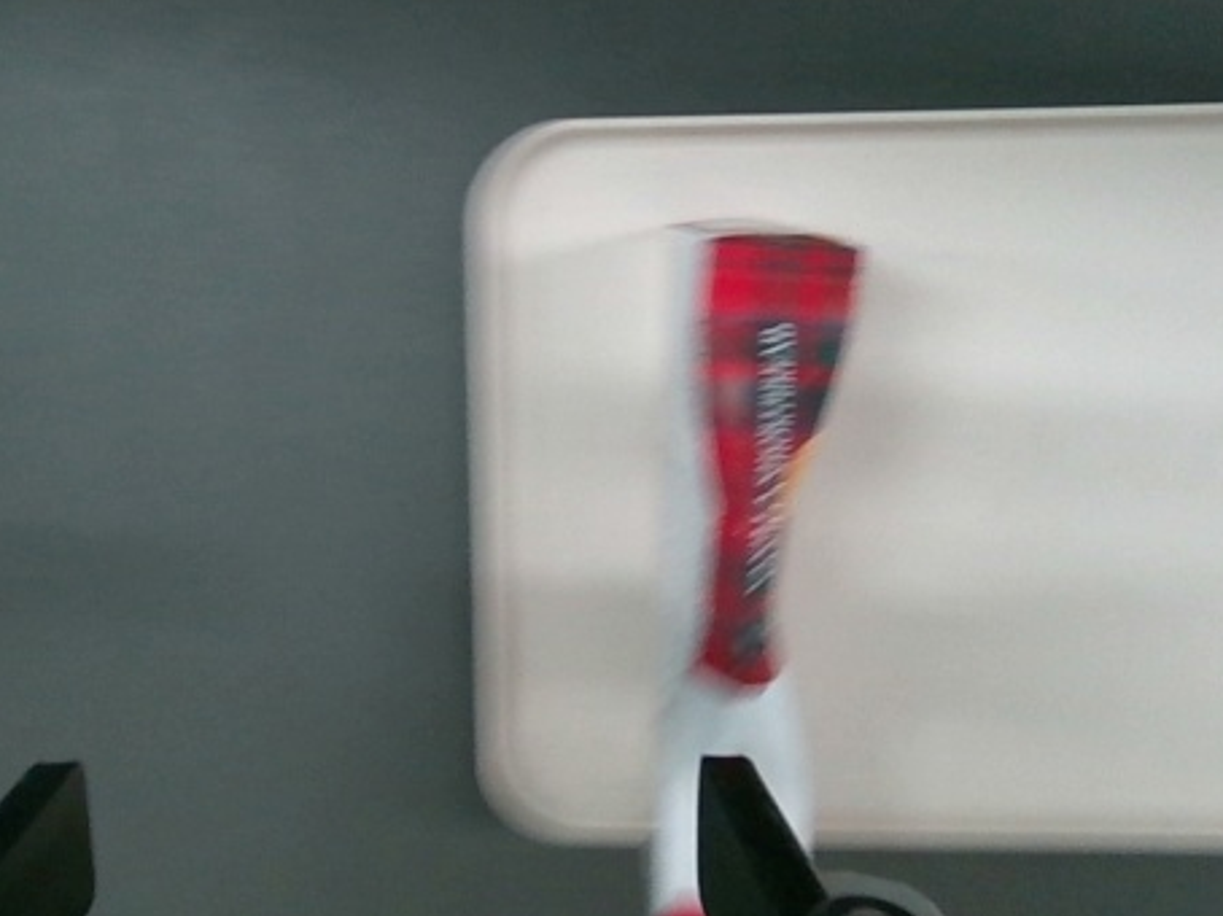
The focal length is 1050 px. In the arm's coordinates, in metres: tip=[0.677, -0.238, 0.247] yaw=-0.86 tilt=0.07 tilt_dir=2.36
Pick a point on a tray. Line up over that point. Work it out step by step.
Tray: at (1103, 583)
Going straight down, the gripper lands at: (467, 470)
Gap right in the image ≈ 0.228 m
Gap up in the image ≈ -0.039 m
Image right, in the arm's axes = (cos(yaw), sin(yaw)) = (cos(-0.86), sin(-0.86)) = (0.652, -0.758)
Image up, in the arm's axes = (-sin(yaw), cos(yaw)) = (0.758, 0.652)
Move = gap right × image right + gap up × image up = 0.228 × (0.652, -0.758) + (-0.039) × (0.758, 0.652) = (0.119, -0.198) m
New position = tip + move = (0.677, -0.238) + (0.119, -0.198) = (0.796, -0.436) m
Distance to move = √(0.119² + (-0.198)²) = 0.231 m
Lined up to begin with (within 0.02 m)? 0.231 ≥ 0.02, so no
